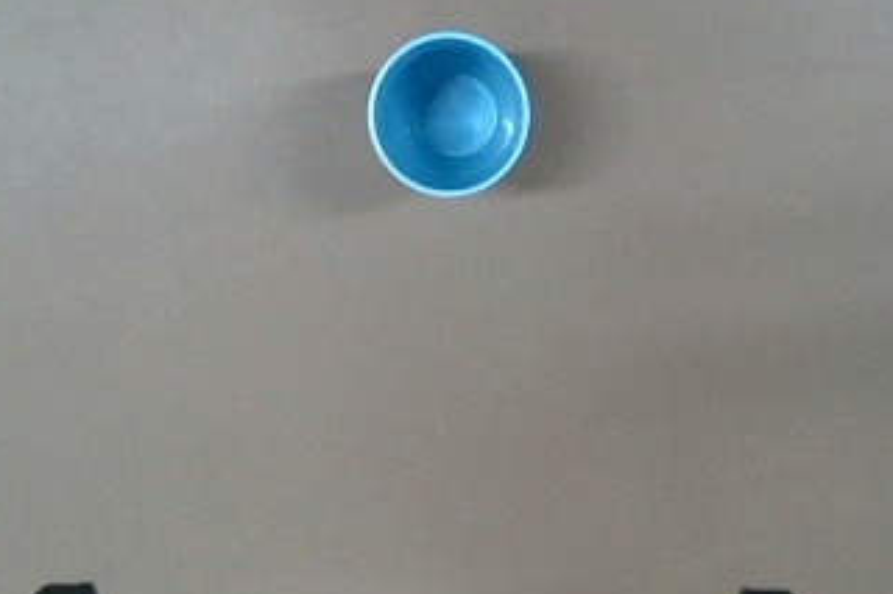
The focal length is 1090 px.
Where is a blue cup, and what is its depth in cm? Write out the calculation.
Position in the image: (450, 110)
Edges: (369, 114), (528, 114)
Apparent size = 528 - 369 = 159 px
Physical size ≈ 8.5 cm
Depth = focal length · physical size / apparent size = 1090 · 8.5 / 159 = 58.3 cm
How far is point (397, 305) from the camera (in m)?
0.63
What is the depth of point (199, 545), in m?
0.65
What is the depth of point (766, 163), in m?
0.63
